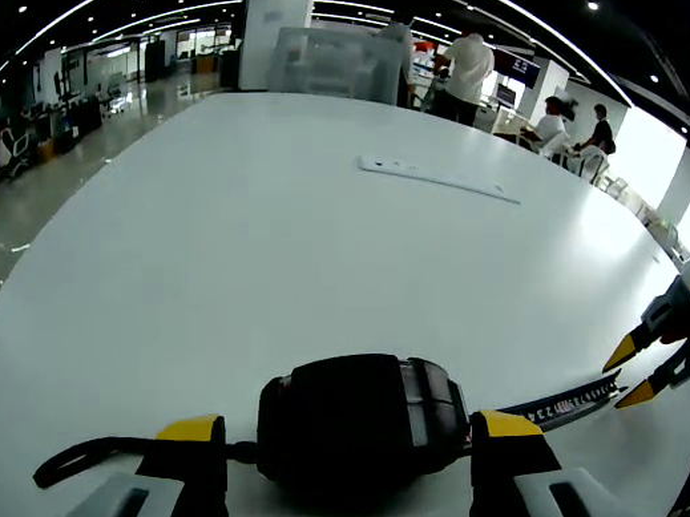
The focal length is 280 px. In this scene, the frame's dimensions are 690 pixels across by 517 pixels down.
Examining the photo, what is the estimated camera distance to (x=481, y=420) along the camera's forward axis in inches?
3.20

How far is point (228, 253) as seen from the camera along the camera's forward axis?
221mm

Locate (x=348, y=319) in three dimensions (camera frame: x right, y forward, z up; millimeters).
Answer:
(2, 188, -41)

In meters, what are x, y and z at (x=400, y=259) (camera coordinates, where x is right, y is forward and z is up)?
(0.047, 0.237, -0.001)

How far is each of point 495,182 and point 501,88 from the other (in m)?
4.33

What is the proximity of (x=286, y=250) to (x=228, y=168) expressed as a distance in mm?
179

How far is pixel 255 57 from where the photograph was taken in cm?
383.7

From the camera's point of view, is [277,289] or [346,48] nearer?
[277,289]

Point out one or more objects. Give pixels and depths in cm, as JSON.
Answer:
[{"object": "black round tape measure case", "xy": [364, 408], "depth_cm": 6.8}]

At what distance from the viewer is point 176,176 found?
0.31 meters

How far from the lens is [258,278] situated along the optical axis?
205mm

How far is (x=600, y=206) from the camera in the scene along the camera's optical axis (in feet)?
1.67

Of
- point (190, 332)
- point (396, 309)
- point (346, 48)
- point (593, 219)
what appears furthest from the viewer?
point (346, 48)

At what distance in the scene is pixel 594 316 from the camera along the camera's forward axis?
213 millimetres

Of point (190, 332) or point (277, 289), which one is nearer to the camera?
point (190, 332)

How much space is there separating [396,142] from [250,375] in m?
0.43

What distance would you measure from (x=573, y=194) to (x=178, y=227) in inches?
29.57

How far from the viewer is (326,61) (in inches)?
31.24
